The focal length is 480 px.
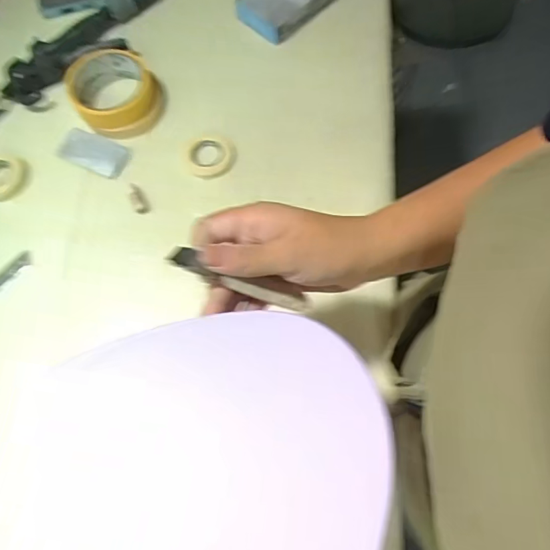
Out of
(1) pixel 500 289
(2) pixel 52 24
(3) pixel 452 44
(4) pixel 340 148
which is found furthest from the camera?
(3) pixel 452 44

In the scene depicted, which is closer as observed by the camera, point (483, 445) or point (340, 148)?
point (483, 445)

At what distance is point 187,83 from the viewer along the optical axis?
0.56 metres

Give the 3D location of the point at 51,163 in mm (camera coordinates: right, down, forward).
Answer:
(-247, -123, 527)

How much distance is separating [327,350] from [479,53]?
4.514 ft

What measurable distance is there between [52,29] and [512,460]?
0.67 metres

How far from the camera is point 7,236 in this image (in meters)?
0.49

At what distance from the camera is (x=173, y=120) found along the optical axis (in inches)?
20.99

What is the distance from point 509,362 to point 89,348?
0.41 metres

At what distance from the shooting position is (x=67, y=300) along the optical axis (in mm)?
477

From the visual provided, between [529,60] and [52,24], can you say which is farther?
[529,60]

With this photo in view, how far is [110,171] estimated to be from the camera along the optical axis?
1.705 ft

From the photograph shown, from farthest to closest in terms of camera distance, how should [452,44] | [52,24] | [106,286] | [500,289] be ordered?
[452,44]
[52,24]
[106,286]
[500,289]

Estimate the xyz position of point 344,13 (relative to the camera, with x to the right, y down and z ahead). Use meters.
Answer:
(0.085, -0.320, 0.582)

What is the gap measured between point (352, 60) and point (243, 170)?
19.9cm

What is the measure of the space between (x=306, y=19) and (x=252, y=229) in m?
0.39

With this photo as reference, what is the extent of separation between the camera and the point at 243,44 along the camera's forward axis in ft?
1.92

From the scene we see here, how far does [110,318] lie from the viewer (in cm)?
48.7

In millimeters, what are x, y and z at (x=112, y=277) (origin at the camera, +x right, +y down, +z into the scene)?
(-165, 2, 485)

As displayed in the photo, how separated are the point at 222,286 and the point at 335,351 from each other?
0.08 m

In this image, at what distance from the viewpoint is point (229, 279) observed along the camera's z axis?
0.966 feet

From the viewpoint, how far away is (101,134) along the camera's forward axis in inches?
20.99

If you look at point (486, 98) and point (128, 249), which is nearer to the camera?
point (128, 249)
